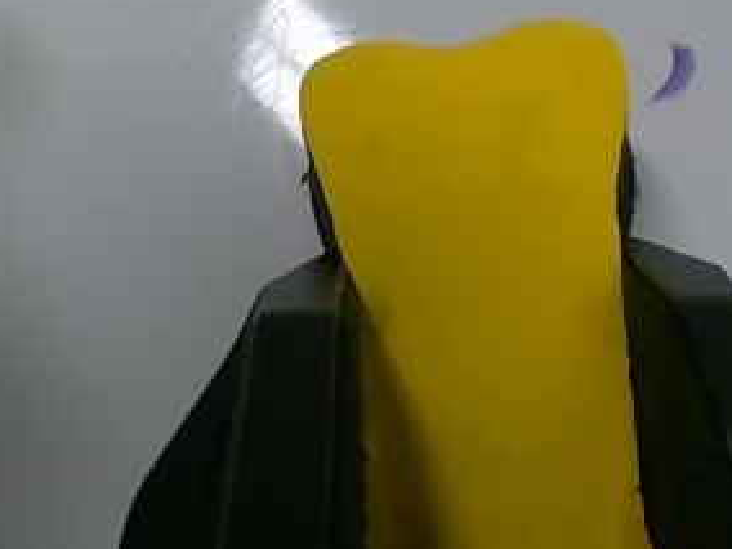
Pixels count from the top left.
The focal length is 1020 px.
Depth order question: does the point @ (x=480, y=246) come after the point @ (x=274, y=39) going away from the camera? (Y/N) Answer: N.
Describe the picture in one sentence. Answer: A yellow piece with a rounded, wavy end sits between dark gripper parts over a shiny pale grey surface with a small purple mark on it.
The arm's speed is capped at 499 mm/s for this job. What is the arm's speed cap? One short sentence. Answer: The arm's speed is capped at 499 mm/s.
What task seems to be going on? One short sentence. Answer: It may be wiping or marking a smooth board, though the photo alone doesn't make this certain.
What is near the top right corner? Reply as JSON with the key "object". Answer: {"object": "short curved purple mark"}
